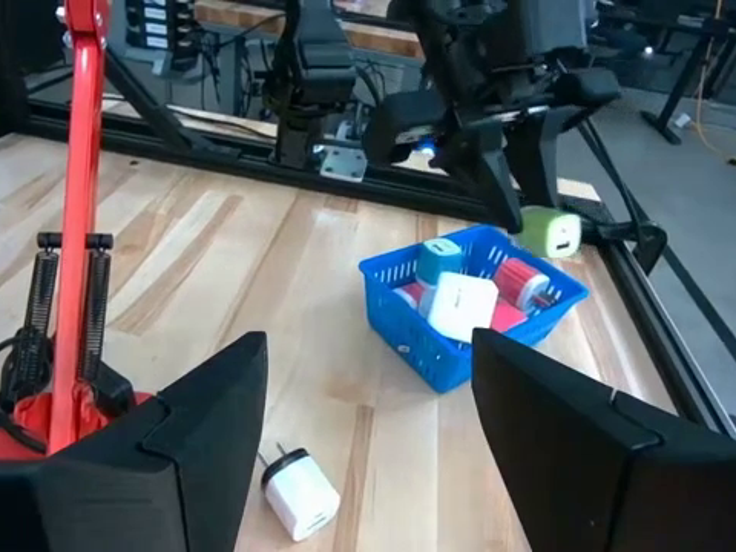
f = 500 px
The spot at x=124, y=324 has a depth from the camera of 14.6 inches.
Going straight from the spot at x=308, y=186 to the spot at x=430, y=227 covers 5.9 inches.
The distance of the spot at x=718, y=152 from the spot at x=66, y=354 is about 176.6 inches.
Along the camera's viewing axis, the spot at x=722, y=88 is 158.9 inches out.
The spot at x=718, y=152 has a depth from the camera of 146.5 inches.
